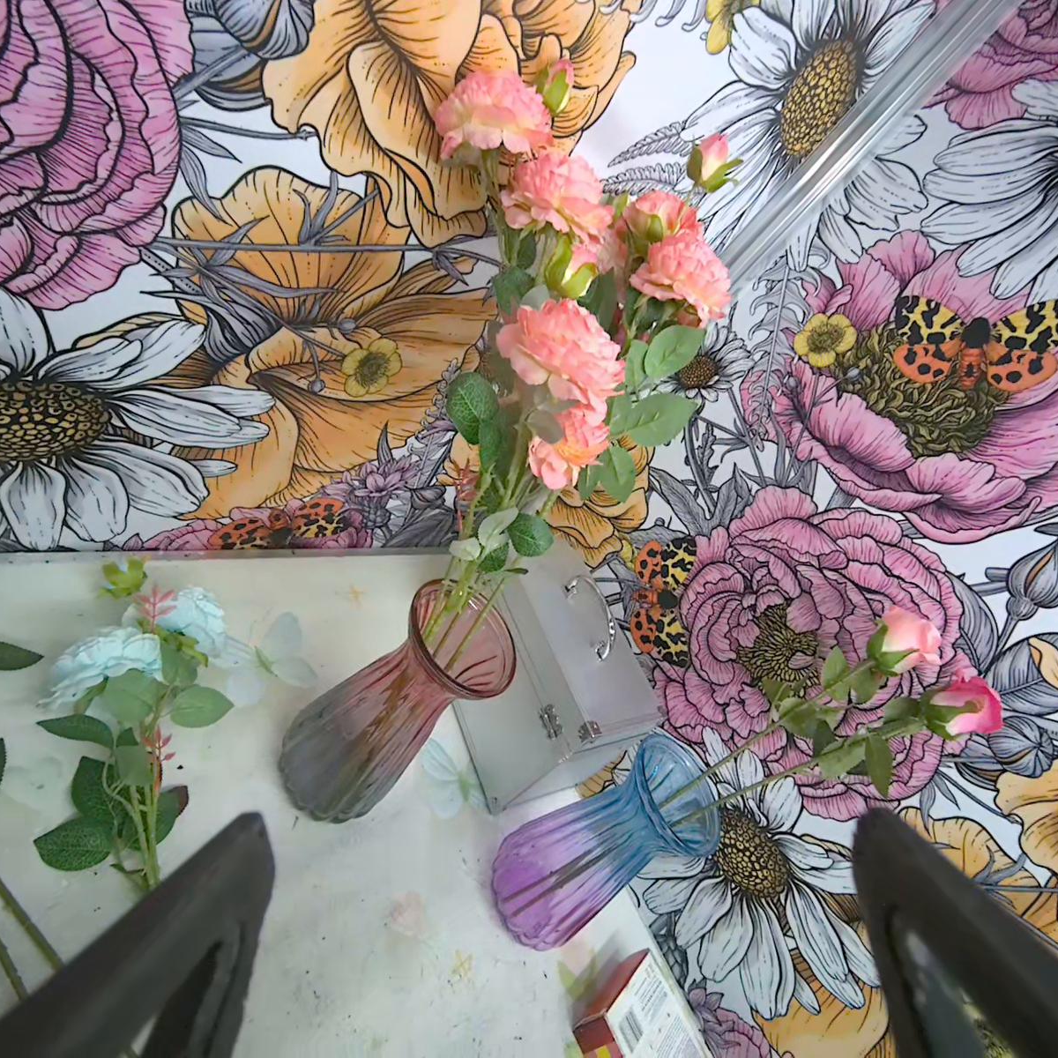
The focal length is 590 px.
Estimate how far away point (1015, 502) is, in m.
0.588
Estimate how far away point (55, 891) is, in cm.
37.6
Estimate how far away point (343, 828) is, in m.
0.531
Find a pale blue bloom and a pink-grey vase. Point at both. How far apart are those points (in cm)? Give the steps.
Pale blue bloom: pixel (115, 651), depth ≈ 42.8 cm
Pink-grey vase: pixel (356, 736), depth ≈ 47.9 cm
Offset in the image plane ≈ 17.2 cm
Depth offset = 47.9 − 42.8 = 5.1 cm
Straight-line distance = √(offset in the image plane² + depth offset²) = √(17.2² + 5.1²) = 17.9 cm
